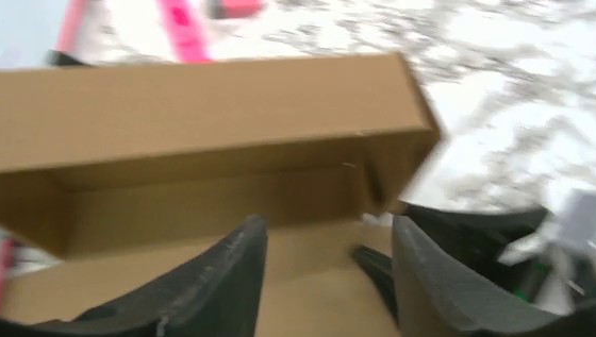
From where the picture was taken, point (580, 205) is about 22.4 cm away.
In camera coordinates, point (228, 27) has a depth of 49.6 cm.
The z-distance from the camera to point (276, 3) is 51.3 cm.
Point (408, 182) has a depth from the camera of 30.8 cm.
